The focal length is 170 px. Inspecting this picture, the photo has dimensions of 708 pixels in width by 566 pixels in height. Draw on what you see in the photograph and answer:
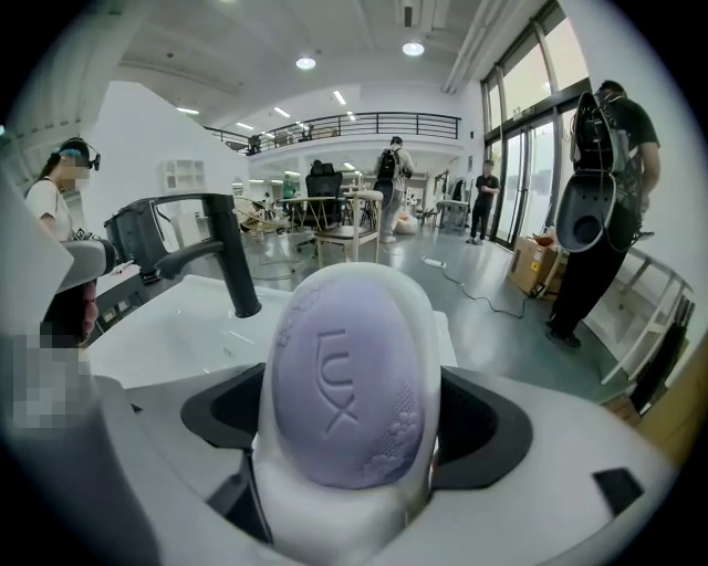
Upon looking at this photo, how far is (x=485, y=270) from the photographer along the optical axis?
1630 millimetres

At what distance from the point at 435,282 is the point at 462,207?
10.661 ft

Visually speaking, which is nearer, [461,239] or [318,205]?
[318,205]

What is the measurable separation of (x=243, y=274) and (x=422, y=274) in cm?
154.6

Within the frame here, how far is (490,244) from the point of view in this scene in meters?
2.80

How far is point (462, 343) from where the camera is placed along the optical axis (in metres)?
0.78

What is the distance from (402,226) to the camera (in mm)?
3096

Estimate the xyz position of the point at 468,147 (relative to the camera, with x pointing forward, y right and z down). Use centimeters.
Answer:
(319.8, 319.4, -374.2)

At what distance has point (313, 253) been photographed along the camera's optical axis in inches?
79.74

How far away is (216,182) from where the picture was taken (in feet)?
9.72

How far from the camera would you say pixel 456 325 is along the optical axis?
2.962ft

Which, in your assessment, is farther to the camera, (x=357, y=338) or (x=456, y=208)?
(x=456, y=208)

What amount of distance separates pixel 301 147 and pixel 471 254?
5838 millimetres

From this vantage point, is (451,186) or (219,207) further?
(451,186)

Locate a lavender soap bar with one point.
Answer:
[349, 386]

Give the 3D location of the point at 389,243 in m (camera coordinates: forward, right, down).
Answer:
(2.480, 0.603, -0.640)

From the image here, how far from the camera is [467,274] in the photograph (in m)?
1.52

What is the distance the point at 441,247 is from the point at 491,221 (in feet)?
6.73
